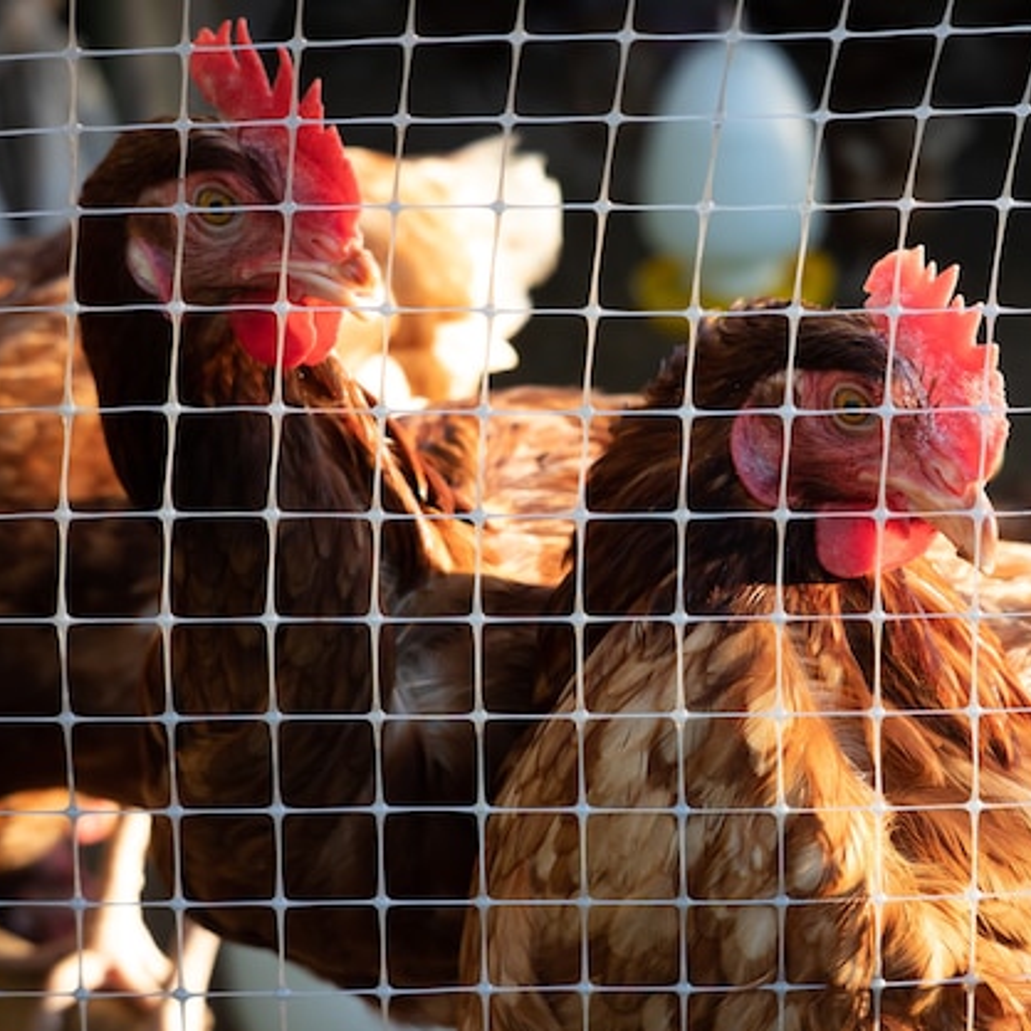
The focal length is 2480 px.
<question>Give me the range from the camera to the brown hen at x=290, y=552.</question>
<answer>701 mm.</answer>
